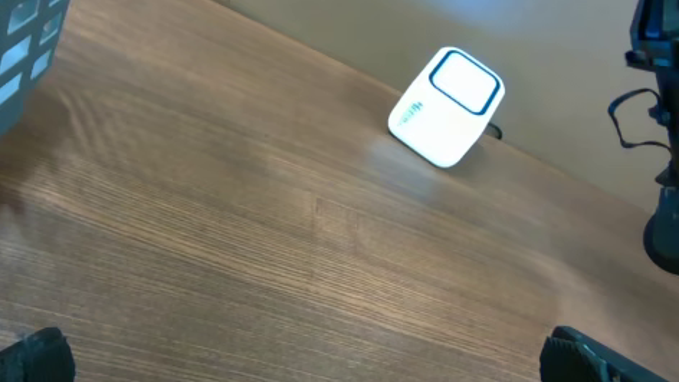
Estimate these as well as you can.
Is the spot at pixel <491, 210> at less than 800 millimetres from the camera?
yes
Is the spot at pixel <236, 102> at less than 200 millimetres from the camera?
no
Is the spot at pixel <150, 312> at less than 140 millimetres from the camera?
no
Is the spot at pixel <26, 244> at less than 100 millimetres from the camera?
no
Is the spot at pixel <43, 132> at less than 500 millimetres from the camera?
yes
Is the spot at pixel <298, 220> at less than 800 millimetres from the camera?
yes
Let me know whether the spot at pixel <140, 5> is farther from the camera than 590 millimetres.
no
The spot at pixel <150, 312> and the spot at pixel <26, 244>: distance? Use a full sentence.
The Euclidean distance from the spot at pixel <150, 312> to the spot at pixel <26, 244> measures 71 millimetres.
